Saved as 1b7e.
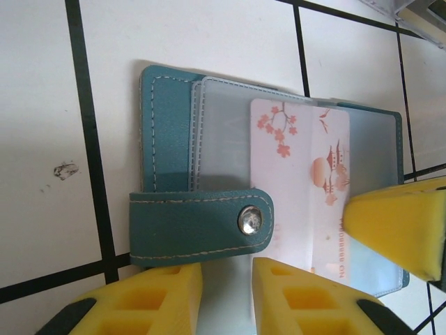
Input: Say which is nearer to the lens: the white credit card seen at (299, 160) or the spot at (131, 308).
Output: spot at (131, 308)
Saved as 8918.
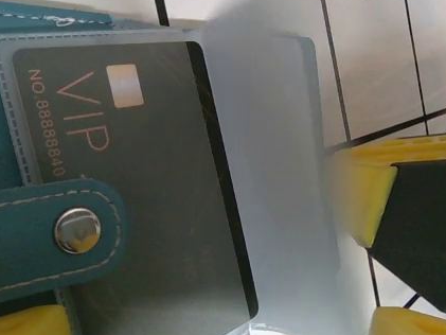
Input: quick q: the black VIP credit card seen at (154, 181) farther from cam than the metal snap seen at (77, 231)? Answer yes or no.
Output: Yes.
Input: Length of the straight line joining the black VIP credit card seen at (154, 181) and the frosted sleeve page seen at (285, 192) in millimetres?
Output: 60
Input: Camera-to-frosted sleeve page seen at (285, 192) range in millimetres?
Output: 156
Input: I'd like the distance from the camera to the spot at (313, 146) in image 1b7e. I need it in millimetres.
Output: 117
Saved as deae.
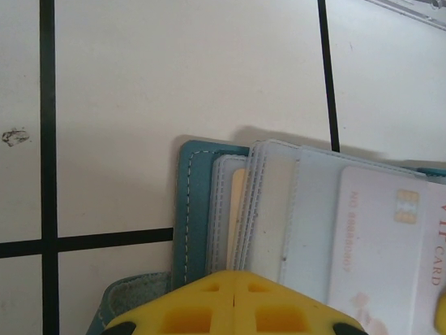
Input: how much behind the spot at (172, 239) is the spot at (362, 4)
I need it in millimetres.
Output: 39
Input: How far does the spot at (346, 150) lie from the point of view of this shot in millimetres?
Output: 126
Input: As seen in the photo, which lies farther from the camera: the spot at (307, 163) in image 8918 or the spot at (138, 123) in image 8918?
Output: spot at (307, 163) in image 8918
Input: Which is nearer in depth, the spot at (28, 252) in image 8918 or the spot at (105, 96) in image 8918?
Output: spot at (28, 252) in image 8918
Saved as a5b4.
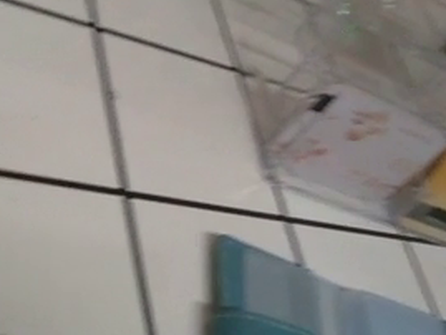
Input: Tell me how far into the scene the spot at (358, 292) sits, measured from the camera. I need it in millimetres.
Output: 340
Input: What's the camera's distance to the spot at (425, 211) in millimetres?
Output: 413
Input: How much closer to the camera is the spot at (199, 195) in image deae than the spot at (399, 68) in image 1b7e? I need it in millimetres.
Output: 86
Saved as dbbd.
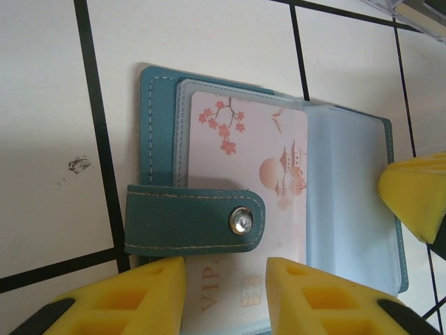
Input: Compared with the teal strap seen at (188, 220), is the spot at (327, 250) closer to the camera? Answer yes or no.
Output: No.
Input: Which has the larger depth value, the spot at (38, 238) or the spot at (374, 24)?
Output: spot at (374, 24)
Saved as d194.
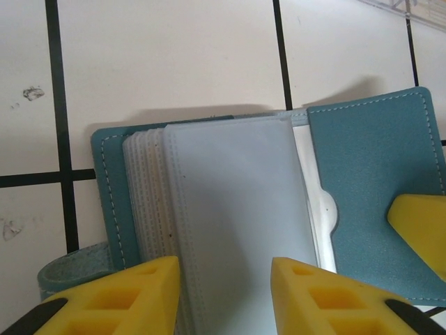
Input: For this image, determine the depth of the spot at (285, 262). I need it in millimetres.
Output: 84
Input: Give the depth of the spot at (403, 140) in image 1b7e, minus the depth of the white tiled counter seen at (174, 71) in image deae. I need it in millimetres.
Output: 77
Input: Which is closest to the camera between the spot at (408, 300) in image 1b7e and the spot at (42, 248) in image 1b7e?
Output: spot at (42, 248) in image 1b7e
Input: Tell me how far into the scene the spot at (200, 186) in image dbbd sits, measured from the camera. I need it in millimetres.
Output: 96
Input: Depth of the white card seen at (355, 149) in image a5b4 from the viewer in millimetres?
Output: 374
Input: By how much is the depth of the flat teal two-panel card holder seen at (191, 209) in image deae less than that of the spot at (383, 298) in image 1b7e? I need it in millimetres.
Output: 62
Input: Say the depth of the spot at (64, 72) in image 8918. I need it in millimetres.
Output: 101
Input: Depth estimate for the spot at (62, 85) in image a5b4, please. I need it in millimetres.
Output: 296
